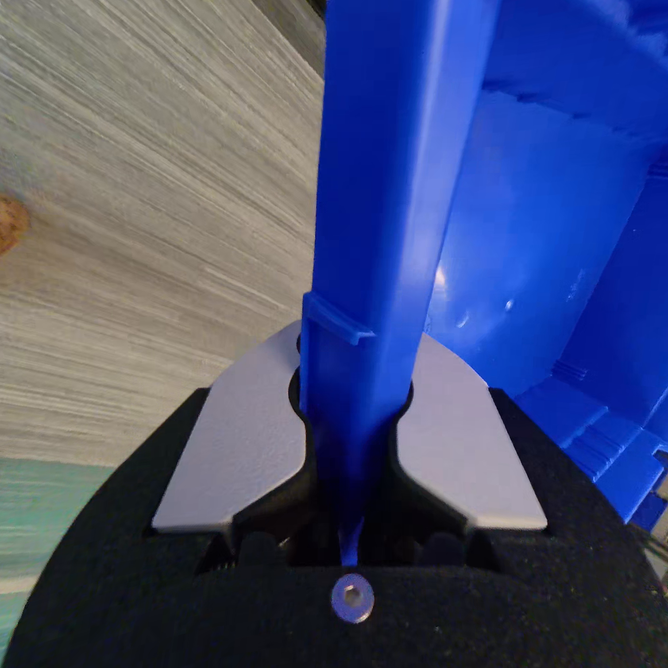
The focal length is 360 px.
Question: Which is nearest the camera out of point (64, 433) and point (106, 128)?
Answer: point (106, 128)

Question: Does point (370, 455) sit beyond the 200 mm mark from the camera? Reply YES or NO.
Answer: NO

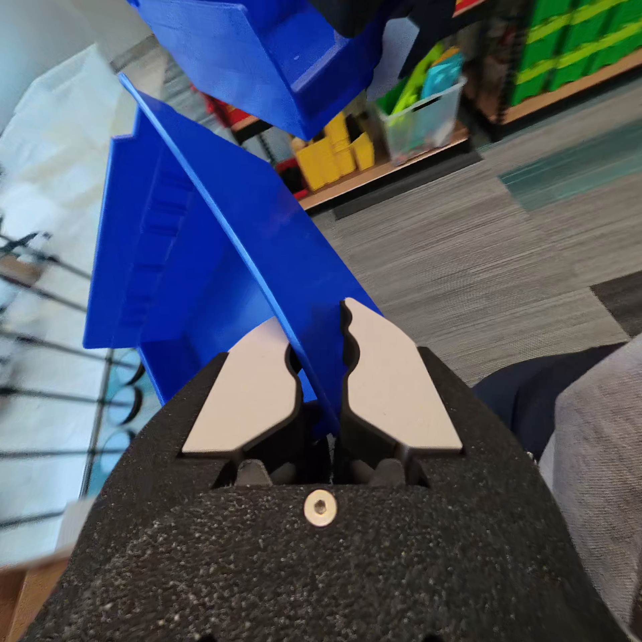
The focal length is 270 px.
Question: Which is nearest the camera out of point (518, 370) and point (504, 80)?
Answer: point (518, 370)

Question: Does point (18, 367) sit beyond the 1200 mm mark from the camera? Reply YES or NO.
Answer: YES

